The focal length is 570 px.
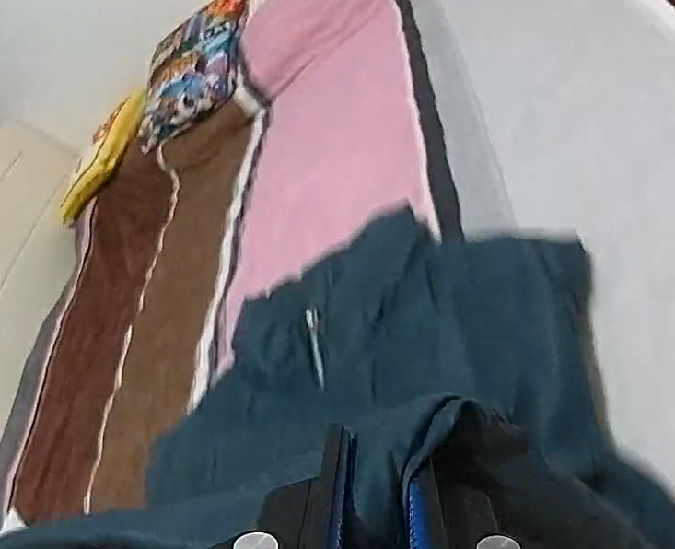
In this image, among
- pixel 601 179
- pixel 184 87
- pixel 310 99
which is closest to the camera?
pixel 601 179

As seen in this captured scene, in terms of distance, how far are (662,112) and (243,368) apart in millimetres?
483

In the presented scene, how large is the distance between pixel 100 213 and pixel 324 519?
1551mm

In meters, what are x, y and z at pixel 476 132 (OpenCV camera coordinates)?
(0.150, -0.157, 0.590)

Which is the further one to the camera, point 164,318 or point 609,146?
point 164,318

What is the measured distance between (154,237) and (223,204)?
32.7cm

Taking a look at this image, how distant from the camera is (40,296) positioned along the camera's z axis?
4.819 ft

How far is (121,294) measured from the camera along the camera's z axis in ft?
3.96

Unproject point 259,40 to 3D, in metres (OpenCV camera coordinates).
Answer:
(-0.184, -0.536, 1.206)

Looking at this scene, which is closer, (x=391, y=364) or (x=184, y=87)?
(x=391, y=364)

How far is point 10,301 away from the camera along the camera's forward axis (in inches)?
55.00

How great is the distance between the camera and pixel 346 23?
3.614 feet

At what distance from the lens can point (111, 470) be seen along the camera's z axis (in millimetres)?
790

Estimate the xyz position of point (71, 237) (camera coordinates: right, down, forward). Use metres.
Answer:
(-0.850, -0.127, 1.652)

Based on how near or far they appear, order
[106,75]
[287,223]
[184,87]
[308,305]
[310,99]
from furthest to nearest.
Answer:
[106,75] → [184,87] → [310,99] → [287,223] → [308,305]

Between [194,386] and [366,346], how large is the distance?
0.34 m

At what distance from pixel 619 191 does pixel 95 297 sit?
3.848 feet

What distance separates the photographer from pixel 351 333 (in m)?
0.51

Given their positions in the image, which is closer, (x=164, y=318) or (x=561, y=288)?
(x=561, y=288)

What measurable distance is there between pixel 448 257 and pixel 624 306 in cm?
15.7

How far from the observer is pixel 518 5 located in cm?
69.8

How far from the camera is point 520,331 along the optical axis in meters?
0.36

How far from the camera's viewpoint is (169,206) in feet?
4.30
